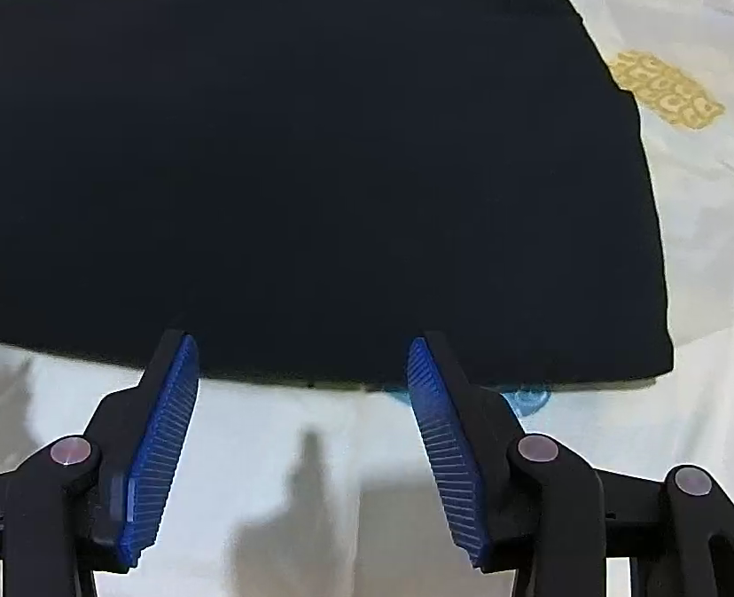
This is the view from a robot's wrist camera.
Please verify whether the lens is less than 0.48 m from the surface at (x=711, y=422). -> Yes
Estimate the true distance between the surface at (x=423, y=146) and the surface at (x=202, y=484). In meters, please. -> approx 0.191 m
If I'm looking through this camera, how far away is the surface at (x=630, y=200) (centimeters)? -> The surface at (x=630, y=200) sits about 24.8 cm away.
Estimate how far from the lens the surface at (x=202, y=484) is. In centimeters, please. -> Its depth is about 22.7 cm.
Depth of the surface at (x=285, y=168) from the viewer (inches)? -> 10.3 in, roughly.
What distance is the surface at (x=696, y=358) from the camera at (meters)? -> It's about 0.264 m away.
